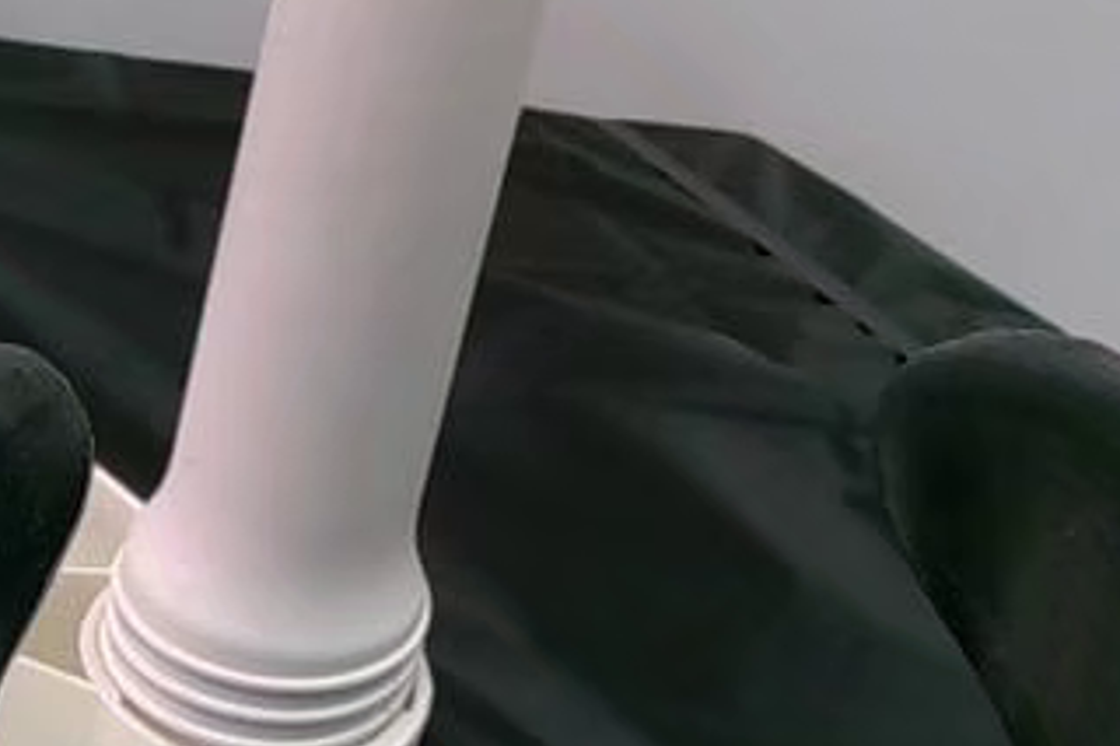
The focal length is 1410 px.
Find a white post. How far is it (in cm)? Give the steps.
Pixel: (260, 625)
Edges: (264, 56), (517, 112)
Span in pixels = √((517 - 264)² + (112 - 56)²) = 259 px
True span ≈ 3.5 cm
Depth = focal length × true span / span in pixels = 1410 × 3.5 / 259 = 19.1 cm
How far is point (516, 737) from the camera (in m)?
0.273
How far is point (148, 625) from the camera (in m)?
0.206
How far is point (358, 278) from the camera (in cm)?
18.9
